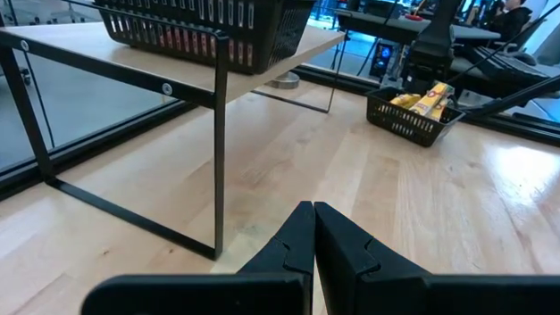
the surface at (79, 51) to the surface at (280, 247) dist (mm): 220
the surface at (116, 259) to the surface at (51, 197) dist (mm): 111
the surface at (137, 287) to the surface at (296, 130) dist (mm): 462
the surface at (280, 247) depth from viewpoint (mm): 69
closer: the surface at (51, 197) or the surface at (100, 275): surface at (100, 275)
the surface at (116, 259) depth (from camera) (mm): 237
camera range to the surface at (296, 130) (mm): 491
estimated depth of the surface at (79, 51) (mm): 206
